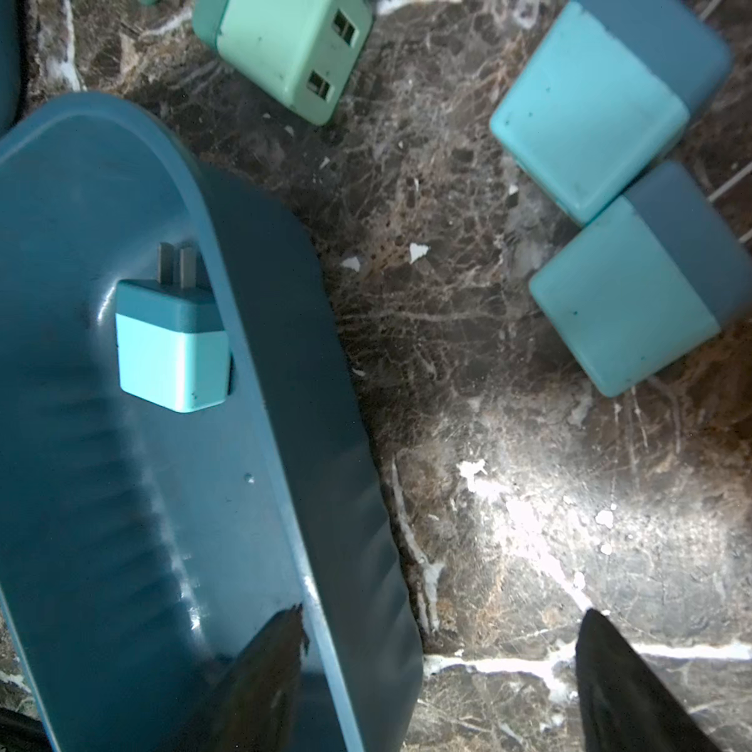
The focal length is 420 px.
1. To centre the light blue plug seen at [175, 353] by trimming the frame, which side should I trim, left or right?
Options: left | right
right
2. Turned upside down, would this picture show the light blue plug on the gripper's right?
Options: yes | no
yes
